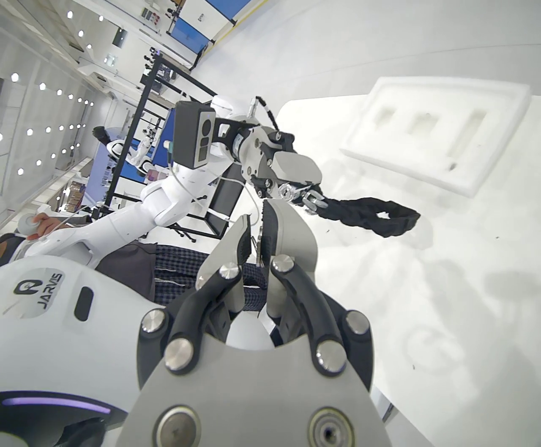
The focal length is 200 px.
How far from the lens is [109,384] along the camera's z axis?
0.278 meters

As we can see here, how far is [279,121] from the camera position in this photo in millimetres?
863

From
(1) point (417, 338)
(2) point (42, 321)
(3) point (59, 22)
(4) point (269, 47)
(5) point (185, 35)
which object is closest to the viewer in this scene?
(2) point (42, 321)

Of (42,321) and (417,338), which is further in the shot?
(417,338)

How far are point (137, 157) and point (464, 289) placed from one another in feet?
9.809

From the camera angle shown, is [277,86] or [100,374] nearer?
[100,374]

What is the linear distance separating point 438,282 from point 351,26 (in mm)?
2041

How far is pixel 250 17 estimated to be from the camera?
10.411 feet

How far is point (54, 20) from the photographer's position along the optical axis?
452.3 centimetres

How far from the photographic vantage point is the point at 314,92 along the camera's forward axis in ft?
5.345

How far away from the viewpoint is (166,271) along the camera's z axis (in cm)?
88.3

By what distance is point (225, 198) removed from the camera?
1396 mm

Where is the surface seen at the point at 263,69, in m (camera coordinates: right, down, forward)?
(0.070, -1.816, 2.408)

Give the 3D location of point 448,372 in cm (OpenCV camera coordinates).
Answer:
(31.6, 25.3, 29.5)

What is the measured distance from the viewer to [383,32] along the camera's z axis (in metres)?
1.241

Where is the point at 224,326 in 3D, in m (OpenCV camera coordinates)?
(-0.015, 0.047, 0.087)

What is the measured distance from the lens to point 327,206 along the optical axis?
220 millimetres

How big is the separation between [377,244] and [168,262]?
2.665 ft

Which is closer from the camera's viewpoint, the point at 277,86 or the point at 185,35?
the point at 277,86

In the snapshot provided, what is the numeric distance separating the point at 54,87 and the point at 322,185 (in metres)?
8.042

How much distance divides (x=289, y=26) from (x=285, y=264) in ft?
10.127

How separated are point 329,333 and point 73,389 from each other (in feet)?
1.198

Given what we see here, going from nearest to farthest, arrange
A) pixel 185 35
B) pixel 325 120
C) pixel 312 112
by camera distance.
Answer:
pixel 325 120 → pixel 312 112 → pixel 185 35
